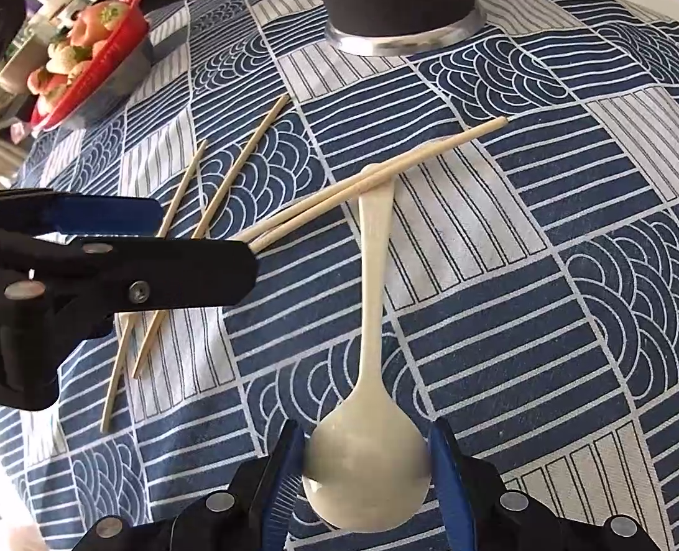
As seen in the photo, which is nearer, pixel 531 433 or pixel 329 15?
pixel 531 433

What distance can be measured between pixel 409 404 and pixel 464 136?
12.9 cm

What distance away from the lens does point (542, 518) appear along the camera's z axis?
6.0cm

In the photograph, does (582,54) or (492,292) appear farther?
(582,54)

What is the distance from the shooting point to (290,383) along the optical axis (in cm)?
15.5

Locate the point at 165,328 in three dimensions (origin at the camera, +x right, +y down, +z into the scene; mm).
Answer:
(-94, 26, 189)

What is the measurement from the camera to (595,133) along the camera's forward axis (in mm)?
158

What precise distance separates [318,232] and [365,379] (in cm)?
8.3

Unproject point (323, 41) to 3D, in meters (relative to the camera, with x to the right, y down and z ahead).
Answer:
(-0.015, -0.180, 0.253)

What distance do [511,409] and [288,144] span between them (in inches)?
7.00

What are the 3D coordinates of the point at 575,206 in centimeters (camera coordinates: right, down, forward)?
(10.4, -3.5, 14.7)

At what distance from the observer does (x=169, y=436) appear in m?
0.16

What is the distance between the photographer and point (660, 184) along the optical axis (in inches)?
5.39

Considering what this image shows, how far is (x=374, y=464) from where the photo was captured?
4.09 inches

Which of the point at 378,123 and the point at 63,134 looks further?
the point at 63,134

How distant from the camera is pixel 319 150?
200 millimetres

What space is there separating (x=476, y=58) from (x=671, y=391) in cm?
20.6

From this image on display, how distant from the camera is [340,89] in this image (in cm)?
22.0

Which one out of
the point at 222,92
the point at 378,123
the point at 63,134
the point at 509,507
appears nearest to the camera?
the point at 509,507

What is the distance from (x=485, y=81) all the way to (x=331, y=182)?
0.11 m

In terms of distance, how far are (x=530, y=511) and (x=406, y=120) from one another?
0.19 metres

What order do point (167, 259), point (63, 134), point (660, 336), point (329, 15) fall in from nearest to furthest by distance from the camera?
1. point (167, 259)
2. point (660, 336)
3. point (329, 15)
4. point (63, 134)

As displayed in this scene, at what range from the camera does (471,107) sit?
7.29 inches
